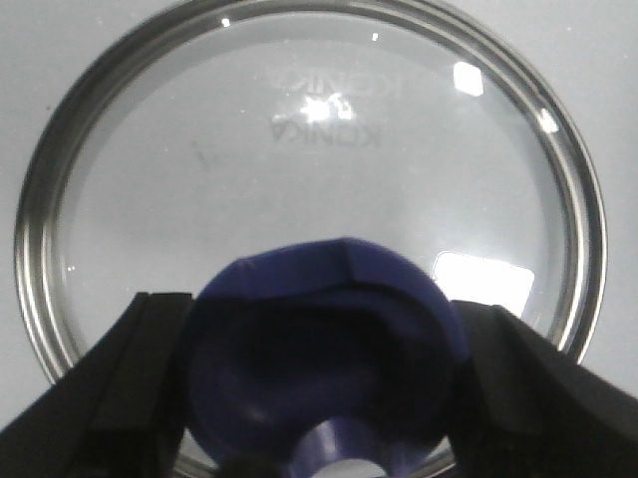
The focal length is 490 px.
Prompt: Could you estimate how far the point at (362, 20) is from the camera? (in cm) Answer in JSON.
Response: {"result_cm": 14.2}

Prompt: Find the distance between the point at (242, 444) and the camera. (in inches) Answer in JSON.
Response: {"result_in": 3.5}

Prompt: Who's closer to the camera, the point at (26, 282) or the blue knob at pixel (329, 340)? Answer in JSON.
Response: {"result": "blue knob at pixel (329, 340)"}

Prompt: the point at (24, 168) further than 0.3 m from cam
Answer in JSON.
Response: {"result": false}

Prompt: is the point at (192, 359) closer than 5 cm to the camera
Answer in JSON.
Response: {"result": false}

